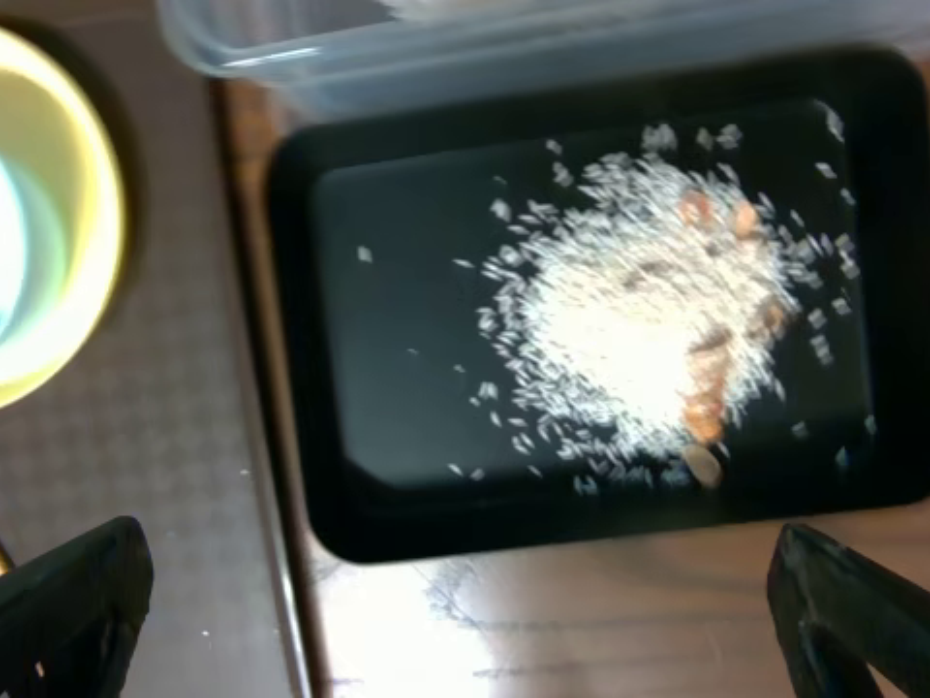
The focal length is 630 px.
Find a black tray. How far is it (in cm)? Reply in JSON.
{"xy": [343, 446], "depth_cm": 30.6}
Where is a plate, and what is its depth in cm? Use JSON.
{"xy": [80, 254], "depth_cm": 30.6}
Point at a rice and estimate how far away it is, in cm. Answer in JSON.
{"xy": [632, 320], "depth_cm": 29.2}
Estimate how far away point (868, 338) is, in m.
0.29
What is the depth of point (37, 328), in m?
0.31
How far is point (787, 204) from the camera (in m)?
0.29
